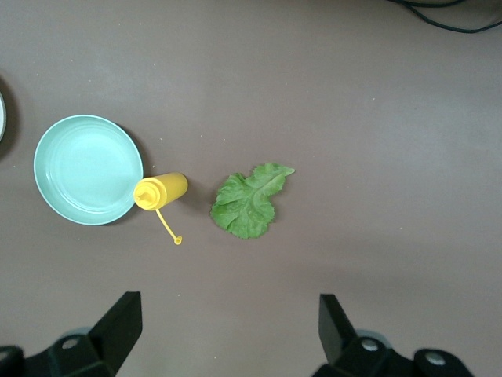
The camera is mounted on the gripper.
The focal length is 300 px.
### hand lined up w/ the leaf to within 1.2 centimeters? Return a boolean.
false

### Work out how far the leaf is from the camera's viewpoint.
~56.1 centimeters

